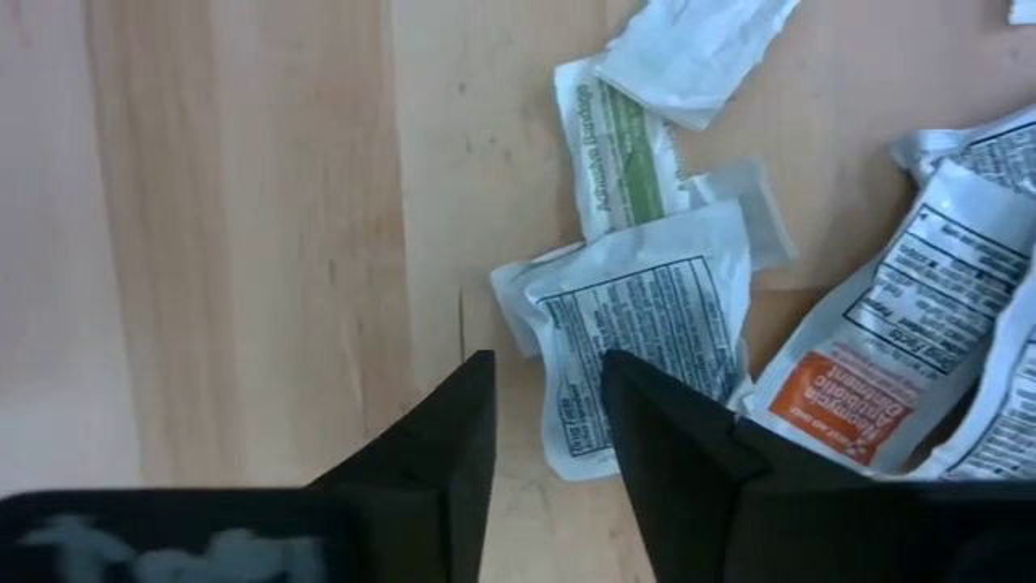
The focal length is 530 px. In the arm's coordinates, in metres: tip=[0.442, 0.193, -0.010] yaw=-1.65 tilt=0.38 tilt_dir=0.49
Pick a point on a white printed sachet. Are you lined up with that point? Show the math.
White printed sachet: at (648, 308)
Going straight down, the gripper lands at: (564, 382)
Error right in the image ~ 0.016 m
Error up in the image ~ 0.016 m
Image right, in the arm's axes = (cos(yaw), sin(yaw)) = (cos(-1.65), sin(-1.65)) = (-0.079, -0.997)
Image up, in the arm's axes = (-sin(yaw), cos(yaw)) = (0.997, -0.079)
Move = error right * image right + error up * image up = 0.016 * (-0.079, -0.997) + 0.016 * (0.997, -0.079) = (0.015, -0.017) m
Target = tip + move = (0.442, 0.193) + (0.015, -0.017) = (0.457, 0.176) m
Length of the move = sqrt(0.015**2 + (-0.017)**2) = 0.023 m
Lined up (within 0.02 m)? 0.023 >= 0.02, so no
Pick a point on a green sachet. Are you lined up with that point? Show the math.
Green sachet: at (615, 154)
Going straight down, the gripper lands at: (564, 382)
Error right in the image ~ 0.009 m
Error up in the image ~ 0.045 m
Image right, in the arm's axes = (cos(yaw), sin(yaw)) = (cos(-1.65), sin(-1.65)) = (-0.079, -0.997)
Image up, in the arm's axes = (-sin(yaw), cos(yaw)) = (0.997, -0.079)
Move = error right * image right + error up * image up = 0.009 * (-0.079, -0.997) + 0.045 * (0.997, -0.079) = (0.044, -0.013) m
Target = tip + move = (0.442, 0.193) + (0.044, -0.013) = (0.486, 0.180) m
Length of the move = sqrt(0.044**2 + (-0.013)**2) = 0.046 m
Lined up (within 0.02 m)? 0.046 >= 0.02, so no
